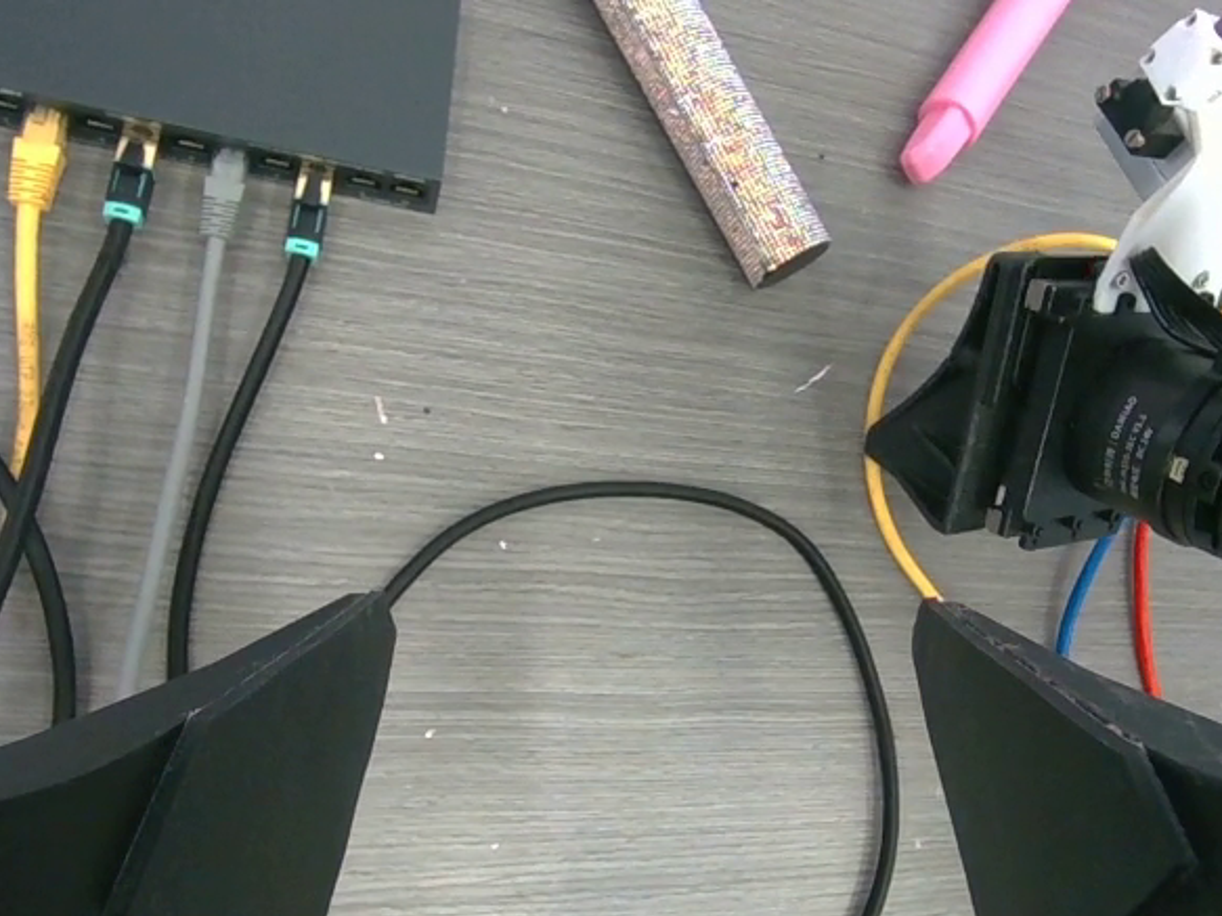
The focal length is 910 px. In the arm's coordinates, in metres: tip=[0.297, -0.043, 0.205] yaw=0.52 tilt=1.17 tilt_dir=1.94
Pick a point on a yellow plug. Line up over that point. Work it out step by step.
Yellow plug: at (40, 145)
Spot straight below the gripper: (473, 694)
Offset right in the picture: about -0.157 m
Offset up in the picture: about 0.175 m
Picture right, in the arm's axes = (cos(yaw), sin(yaw)) = (cos(0.52), sin(0.52)) = (0.868, 0.497)
Picture up, in the arm's axes = (-sin(yaw), cos(yaw)) = (-0.497, 0.868)
Move = offset right * picture right + offset up * picture up = -0.157 * (0.868, 0.497) + 0.175 * (-0.497, 0.868) = (-0.223, 0.074) m
New position = tip + move = (0.297, -0.043) + (-0.223, 0.074) = (0.074, 0.031) m
Length of the move = sqrt((-0.223)^2 + 0.074^2) = 0.235 m
Lined up already (within 0.02 m)? 0.235 >= 0.02, so no
